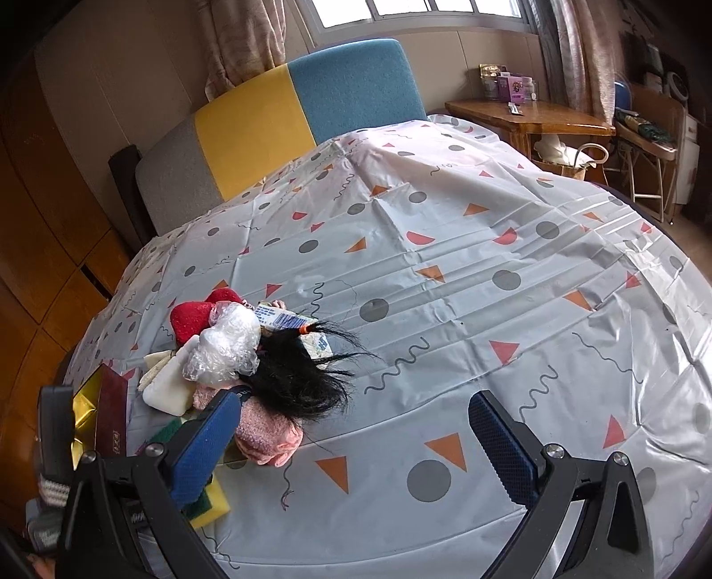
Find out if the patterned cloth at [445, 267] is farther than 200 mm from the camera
yes
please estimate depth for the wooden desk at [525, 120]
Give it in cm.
I'd say 52.0 cm.
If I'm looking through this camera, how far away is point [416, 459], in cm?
17.2 cm or so.
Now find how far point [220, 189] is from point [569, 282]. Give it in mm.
Straight line: 1009 mm.
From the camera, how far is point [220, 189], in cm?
Roughly 82.5 cm.
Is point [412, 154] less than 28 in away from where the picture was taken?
yes
